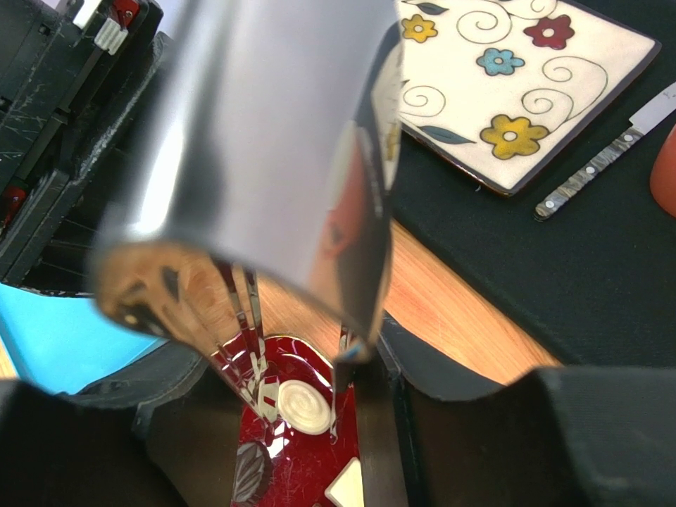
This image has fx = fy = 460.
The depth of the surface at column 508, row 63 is 40.3cm.
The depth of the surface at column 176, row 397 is 7.0cm.
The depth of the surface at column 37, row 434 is 3.6cm.
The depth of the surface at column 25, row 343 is 30.5cm.
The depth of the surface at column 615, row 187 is 35.0cm.
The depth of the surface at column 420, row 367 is 8.6cm.
